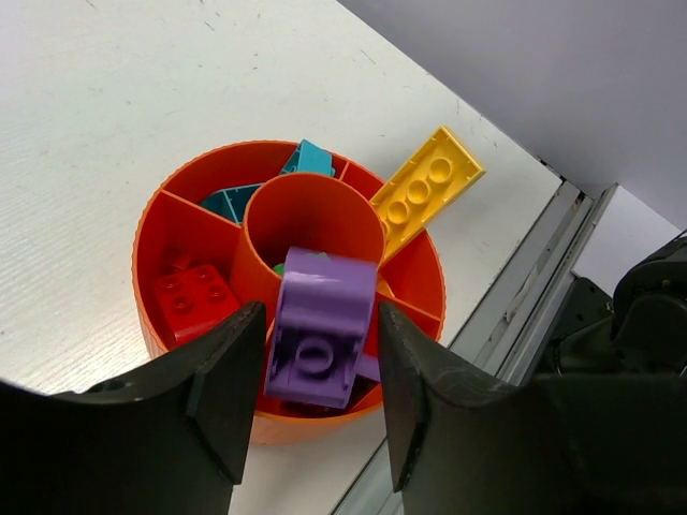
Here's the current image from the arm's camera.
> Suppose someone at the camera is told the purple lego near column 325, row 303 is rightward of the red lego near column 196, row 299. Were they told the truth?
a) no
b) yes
b
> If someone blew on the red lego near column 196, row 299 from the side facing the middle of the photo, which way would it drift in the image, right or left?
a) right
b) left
b
